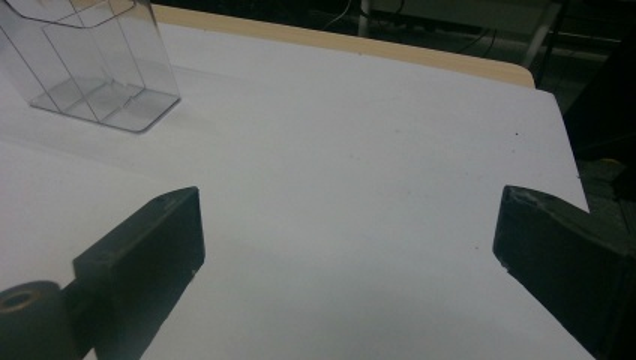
Q1. Between the spot at x=600, y=77 and the spot at x=336, y=167, which is at greater depth?
A1. The spot at x=600, y=77

Q2. Tell me the distance from the viewpoint to the spot at x=23, y=138. (in cm)
A2. Around 26.4 cm

Q3. Judging by depth only, is the spot at x=351, y=102 nearer to the viewer than the spot at x=569, y=38? Write 1 for yes and 0 for no.
A3. 1

